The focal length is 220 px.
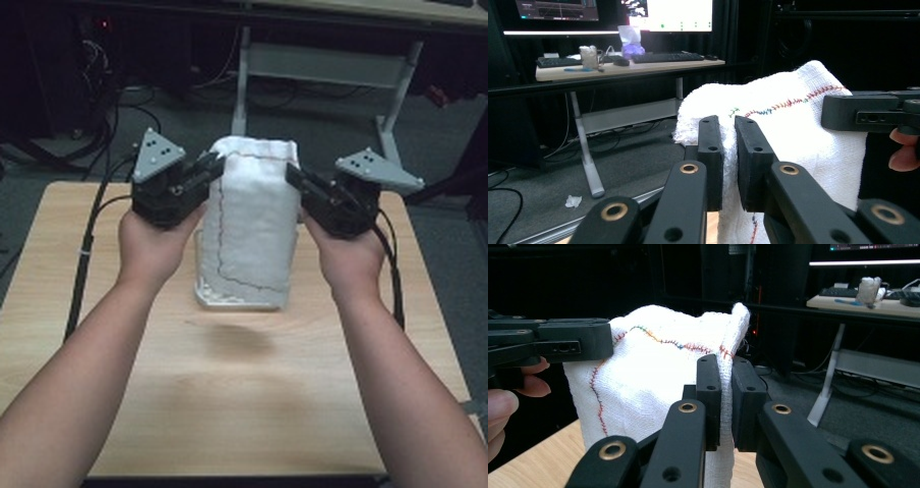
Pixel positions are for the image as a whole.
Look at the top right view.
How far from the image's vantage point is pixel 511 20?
112.0 centimetres

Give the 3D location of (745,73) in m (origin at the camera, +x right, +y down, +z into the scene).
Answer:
(0.273, -0.324, 1.474)

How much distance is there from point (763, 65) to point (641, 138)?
119.5 cm

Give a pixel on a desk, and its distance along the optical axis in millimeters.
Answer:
(631, 65), 1214 millimeters

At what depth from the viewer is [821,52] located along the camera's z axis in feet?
4.00

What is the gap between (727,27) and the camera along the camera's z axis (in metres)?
1.89

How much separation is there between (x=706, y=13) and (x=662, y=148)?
3.565ft

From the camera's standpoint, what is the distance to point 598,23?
1.33 metres

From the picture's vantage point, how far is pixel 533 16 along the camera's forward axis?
1.16 meters

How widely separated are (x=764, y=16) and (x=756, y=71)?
324 millimetres

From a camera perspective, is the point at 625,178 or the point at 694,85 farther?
the point at 694,85

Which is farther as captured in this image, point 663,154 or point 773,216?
point 663,154

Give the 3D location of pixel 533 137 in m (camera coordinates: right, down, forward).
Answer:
(-0.959, 0.087, 1.230)

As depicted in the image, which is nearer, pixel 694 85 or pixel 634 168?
pixel 634 168

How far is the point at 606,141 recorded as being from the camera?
1882mm

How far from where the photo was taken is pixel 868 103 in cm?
14.0

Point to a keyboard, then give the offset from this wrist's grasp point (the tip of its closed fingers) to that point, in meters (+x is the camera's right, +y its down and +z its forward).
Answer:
(663, 57), offset (-0.264, -0.415, 1.273)

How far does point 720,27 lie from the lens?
1.89m

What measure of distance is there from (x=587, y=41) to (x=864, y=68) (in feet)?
5.05
